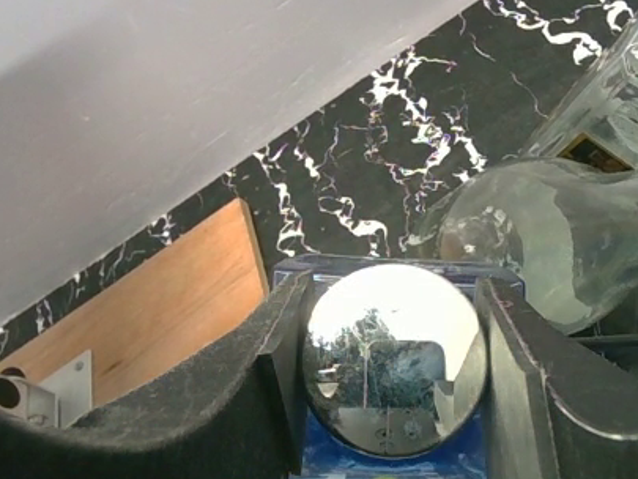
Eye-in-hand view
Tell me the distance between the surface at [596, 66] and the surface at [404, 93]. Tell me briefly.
They're about 322 millimeters apart.

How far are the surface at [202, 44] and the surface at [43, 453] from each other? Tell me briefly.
It's about 599 millimeters.

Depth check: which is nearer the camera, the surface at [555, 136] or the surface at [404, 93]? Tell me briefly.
The closer one is the surface at [555, 136].

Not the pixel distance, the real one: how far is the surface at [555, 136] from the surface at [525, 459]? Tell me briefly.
That's roughly 265 millimeters.

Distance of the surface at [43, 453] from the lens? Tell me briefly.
Close to 44 millimeters.

